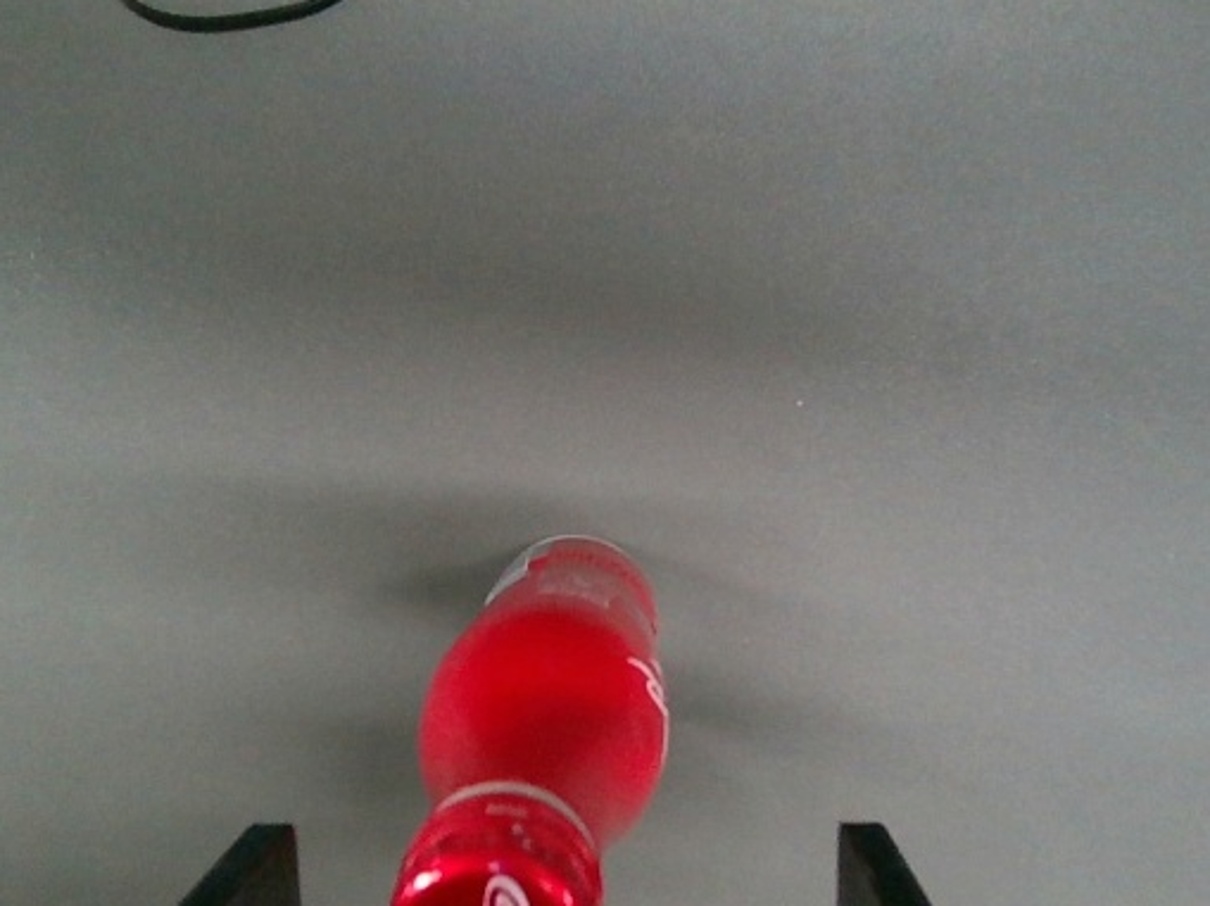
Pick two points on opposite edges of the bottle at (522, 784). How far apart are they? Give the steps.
Physical span ≈ 4.2 cm
Edge pixels: (419, 750), (635, 822)
Span in the image = √((635 − 419)² + (822 − 750)²) = 228 px
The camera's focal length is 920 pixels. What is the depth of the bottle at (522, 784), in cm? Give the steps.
Distance = focal length × physical span ÷ span in the image = 920 × 4.2 ÷ 228 = 16.9 cm
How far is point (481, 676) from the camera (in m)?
0.167
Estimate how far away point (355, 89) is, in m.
0.273
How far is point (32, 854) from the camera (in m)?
0.305
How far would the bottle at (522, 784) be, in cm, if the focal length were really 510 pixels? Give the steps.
Distance = focal length × physical span ÷ span in the image = 510 × 4.2 ÷ 228 = 9.4 cm
